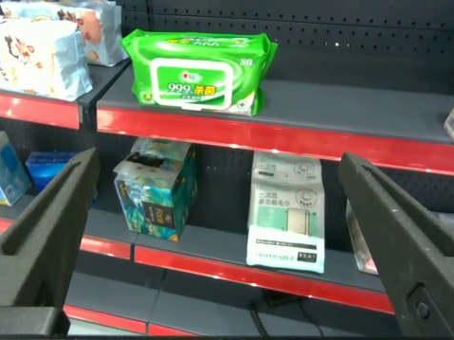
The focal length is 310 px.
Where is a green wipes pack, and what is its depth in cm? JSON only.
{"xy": [198, 70], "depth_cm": 41.6}
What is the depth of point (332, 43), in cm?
61.7
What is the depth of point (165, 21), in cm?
65.6
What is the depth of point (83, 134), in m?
0.876
